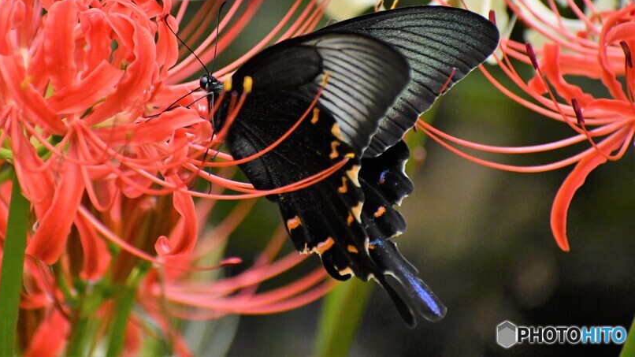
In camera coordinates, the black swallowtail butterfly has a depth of 252 mm.
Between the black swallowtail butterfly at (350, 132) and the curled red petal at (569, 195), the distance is 43 mm.
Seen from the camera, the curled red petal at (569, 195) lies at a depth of 261 mm.
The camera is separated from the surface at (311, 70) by 256 mm.
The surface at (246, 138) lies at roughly 268 mm from the camera.
